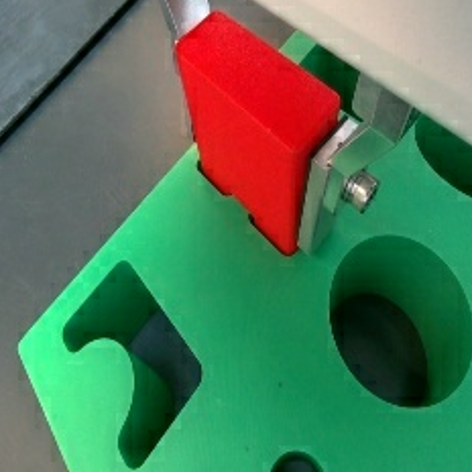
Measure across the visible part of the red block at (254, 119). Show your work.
Physical size ≈ 5.8 cm
Opposite edges: (212, 180), (294, 64)
Apparent size = √((294 - 212)² + (180 - 64)²) = 142 px
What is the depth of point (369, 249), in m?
0.146
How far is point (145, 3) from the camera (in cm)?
32.9
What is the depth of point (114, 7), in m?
0.324
